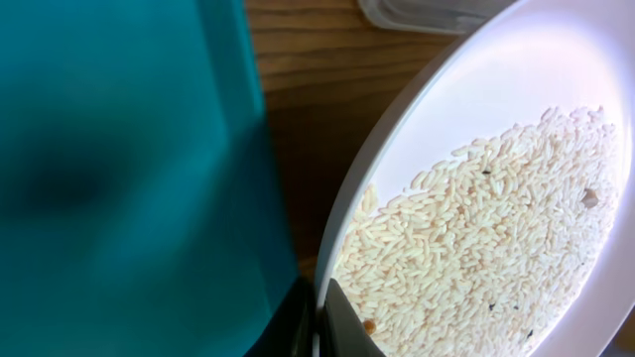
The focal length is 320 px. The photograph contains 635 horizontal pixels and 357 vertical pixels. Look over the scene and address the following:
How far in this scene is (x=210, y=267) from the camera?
153 millimetres

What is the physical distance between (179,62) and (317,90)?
7.7cm

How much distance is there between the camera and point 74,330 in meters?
0.122

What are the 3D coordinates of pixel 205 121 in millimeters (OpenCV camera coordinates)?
(-49, -25, 145)

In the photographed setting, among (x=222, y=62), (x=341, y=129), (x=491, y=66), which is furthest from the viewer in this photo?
(x=341, y=129)

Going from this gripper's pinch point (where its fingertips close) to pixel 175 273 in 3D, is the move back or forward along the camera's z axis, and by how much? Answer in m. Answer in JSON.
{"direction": "forward", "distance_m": 0.048}

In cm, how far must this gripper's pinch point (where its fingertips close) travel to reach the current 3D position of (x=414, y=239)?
3.8

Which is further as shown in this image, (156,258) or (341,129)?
(341,129)

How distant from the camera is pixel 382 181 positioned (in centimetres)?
9.9

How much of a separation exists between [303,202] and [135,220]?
8.6 centimetres

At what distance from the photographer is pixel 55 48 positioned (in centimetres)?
11.0

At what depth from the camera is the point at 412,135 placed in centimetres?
9.7

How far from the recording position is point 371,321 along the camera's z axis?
11.2 centimetres

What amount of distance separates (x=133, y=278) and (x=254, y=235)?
0.056 m

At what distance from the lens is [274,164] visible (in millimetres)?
168

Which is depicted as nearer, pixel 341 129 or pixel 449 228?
pixel 449 228

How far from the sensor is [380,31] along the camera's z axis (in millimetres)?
211

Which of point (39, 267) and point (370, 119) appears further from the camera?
point (370, 119)

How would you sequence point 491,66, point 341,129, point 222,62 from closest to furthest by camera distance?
1. point 491,66
2. point 222,62
3. point 341,129

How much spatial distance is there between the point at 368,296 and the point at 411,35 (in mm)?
195

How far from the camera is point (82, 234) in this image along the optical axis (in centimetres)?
12.0

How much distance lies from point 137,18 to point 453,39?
0.236 metres

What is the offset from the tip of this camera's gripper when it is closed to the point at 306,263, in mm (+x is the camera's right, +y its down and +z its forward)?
(-5, 16, 95)

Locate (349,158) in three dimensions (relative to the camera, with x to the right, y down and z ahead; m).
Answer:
(0.022, -0.012, 0.205)

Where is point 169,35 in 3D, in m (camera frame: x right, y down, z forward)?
(-0.060, -0.058, 0.131)

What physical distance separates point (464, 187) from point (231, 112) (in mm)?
103

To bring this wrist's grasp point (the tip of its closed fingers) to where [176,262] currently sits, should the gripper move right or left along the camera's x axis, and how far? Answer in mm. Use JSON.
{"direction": "left", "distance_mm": 61}
